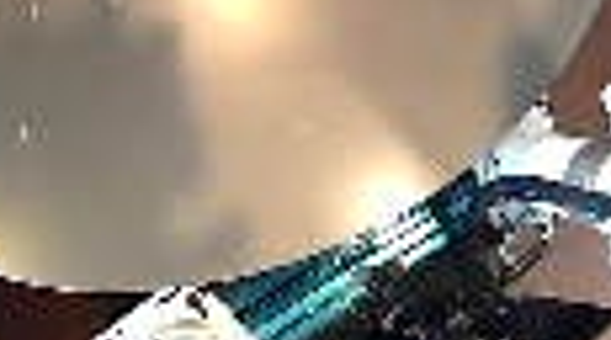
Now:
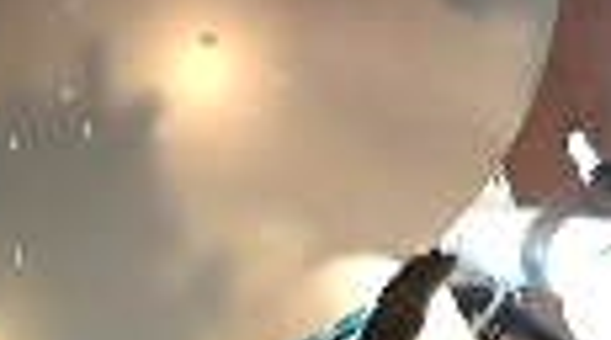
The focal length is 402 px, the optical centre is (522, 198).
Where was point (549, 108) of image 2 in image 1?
[592, 58]
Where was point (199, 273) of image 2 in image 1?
[219, 165]
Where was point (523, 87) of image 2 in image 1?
[578, 11]
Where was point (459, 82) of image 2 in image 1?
out of view
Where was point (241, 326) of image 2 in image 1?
[259, 227]
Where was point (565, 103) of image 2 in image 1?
[606, 56]
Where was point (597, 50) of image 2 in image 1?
out of view
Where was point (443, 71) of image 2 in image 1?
out of view
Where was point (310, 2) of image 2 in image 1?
out of view
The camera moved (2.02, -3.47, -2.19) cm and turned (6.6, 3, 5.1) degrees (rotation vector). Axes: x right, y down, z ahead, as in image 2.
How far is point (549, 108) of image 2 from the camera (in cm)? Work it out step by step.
In image 1: (592, 58)
Lens distortion: small
Corrected for the turn = (592, 58) rotated by (-6.6, -3, -5.1) degrees = (558, 104)
Parallax in x = 558 - 549 = 9 px, too small to triangulate
Depth ≈ 166.3 cm
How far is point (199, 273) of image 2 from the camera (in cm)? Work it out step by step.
In image 1: (219, 165)
Lens distortion: too large to triangulate
Depth ≈ 25.8 cm
